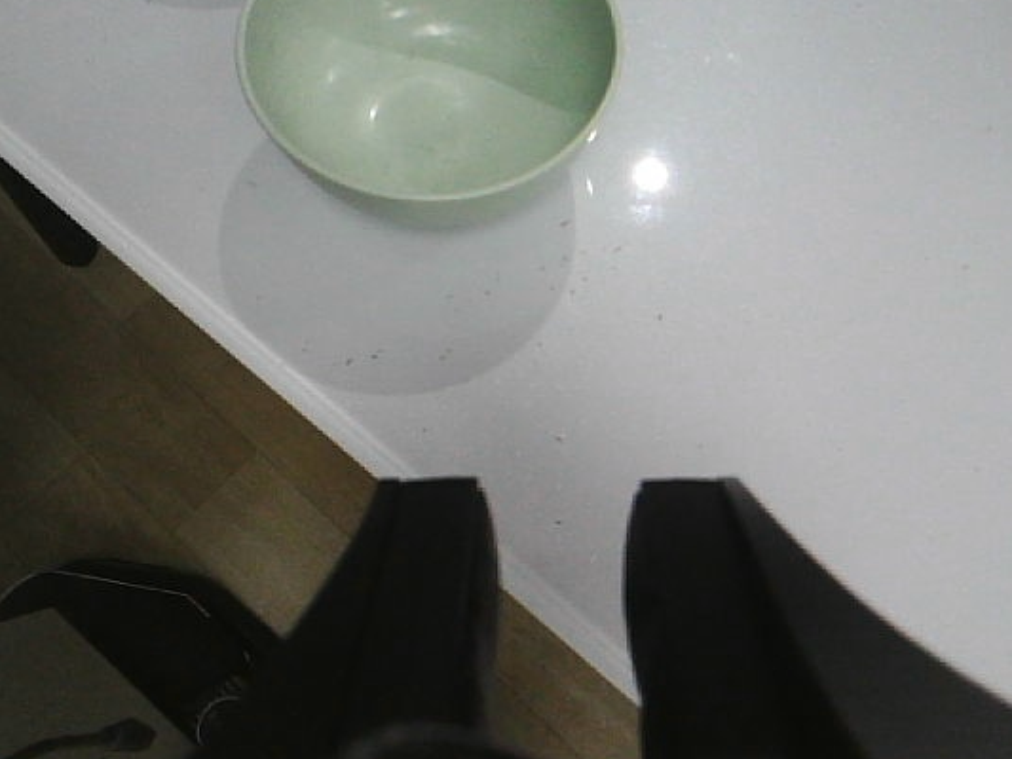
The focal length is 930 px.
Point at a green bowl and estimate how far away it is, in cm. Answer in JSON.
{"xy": [428, 46], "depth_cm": 37.7}
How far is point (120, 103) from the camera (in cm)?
37.9
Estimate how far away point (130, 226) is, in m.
0.36
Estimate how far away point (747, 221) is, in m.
0.37
